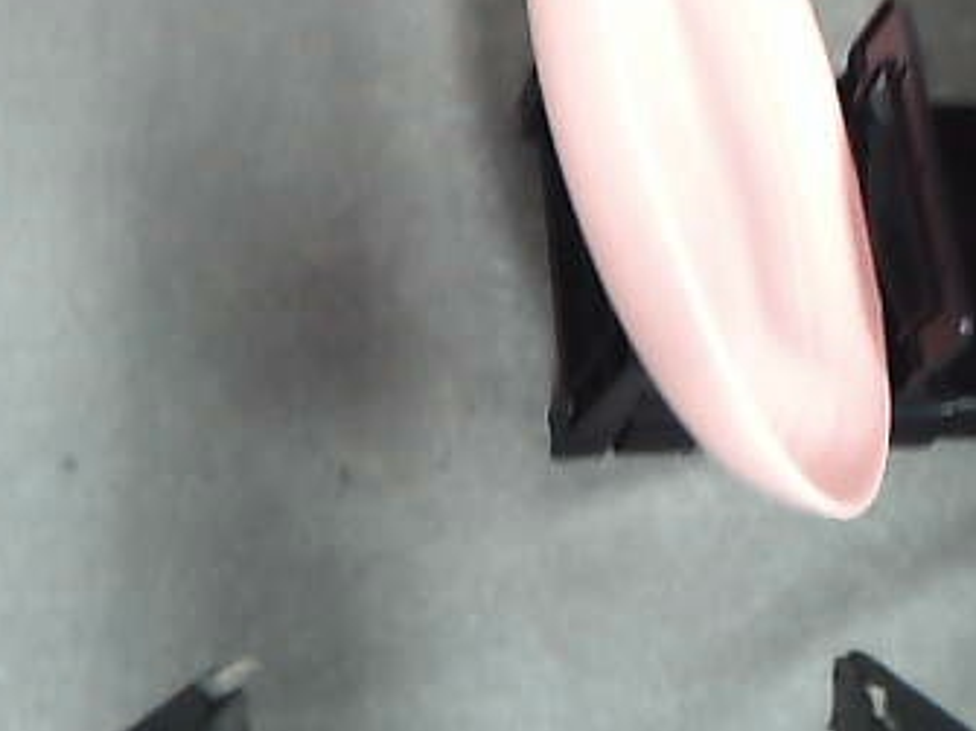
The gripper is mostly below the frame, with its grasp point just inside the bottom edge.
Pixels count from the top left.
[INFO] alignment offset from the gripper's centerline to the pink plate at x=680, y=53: right 3.5 centimeters and up 3.0 centimeters
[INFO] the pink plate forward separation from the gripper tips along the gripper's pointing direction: 25.6 centimeters
